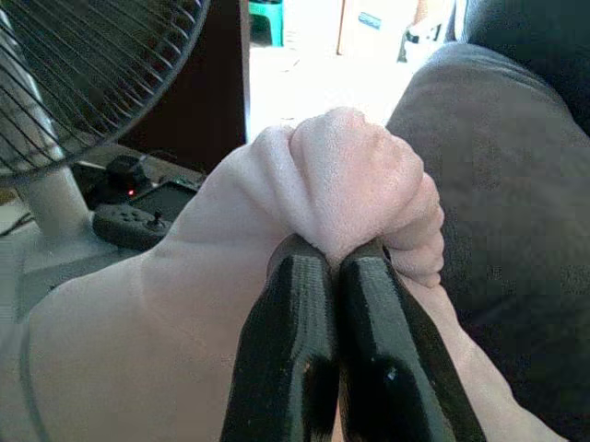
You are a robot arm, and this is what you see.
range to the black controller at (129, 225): 414 mm
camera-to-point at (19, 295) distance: 369 mm
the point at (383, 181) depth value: 98 mm
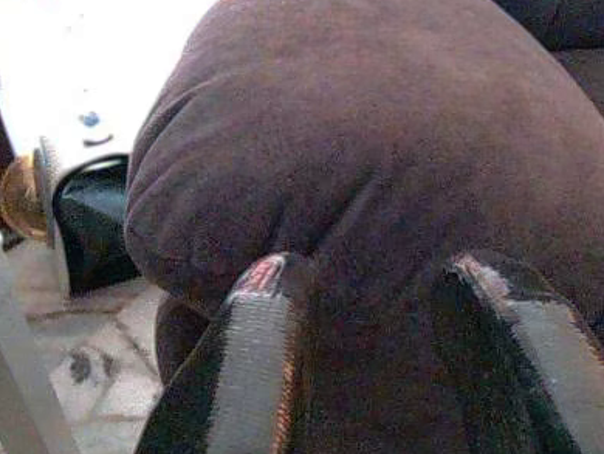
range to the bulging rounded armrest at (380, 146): 234 mm
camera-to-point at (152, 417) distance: 65 mm
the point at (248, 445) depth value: 58 mm
